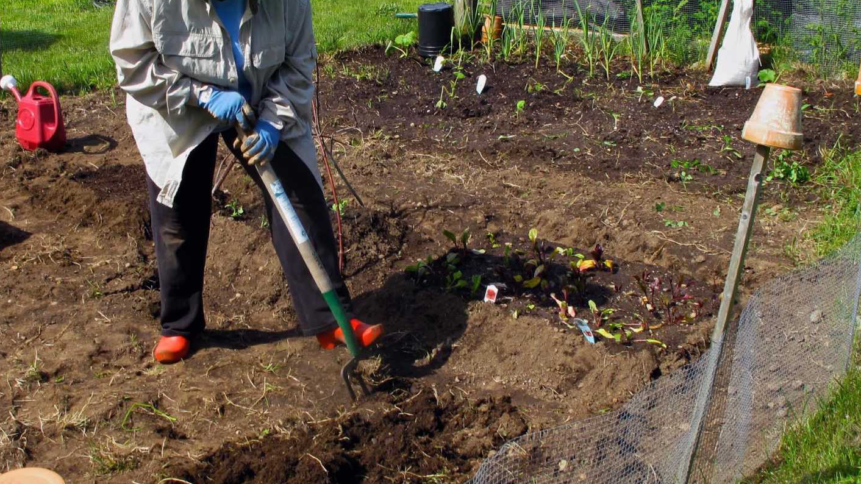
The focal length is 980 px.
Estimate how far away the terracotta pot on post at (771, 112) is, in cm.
233.4
